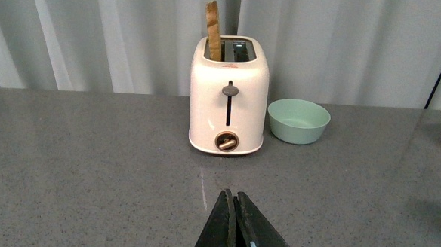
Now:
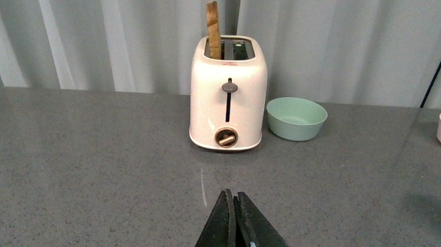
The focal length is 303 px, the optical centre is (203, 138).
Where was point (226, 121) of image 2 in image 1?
[227, 125]
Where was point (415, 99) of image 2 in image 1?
[419, 100]
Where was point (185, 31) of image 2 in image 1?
[184, 31]
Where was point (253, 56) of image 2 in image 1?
[254, 57]
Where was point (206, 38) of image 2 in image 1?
[206, 39]
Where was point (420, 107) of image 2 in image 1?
[424, 108]
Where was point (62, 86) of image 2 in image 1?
[59, 88]
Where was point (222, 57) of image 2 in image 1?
[222, 58]
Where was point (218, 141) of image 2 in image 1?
[218, 145]
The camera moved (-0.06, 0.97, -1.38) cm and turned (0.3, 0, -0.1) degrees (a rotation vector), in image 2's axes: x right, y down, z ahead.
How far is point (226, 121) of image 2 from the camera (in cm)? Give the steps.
Match in image 1: (227, 125)
Lens distortion: small
With the camera's turn undone = (227, 125) rotated by (-0.3, 0, 0.1) degrees = (227, 127)
Shift in y = 127 - 121 = 6 px, too small to triangulate
Depth ≈ 50.3 cm
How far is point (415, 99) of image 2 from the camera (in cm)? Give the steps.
Match in image 1: (419, 100)
Lens distortion: small
With the camera's turn undone = (419, 100) rotated by (-0.3, 0, 0.1) degrees = (419, 102)
Shift in x = 419 - 415 = 4 px, too small to triangulate
Depth ≈ 74.0 cm
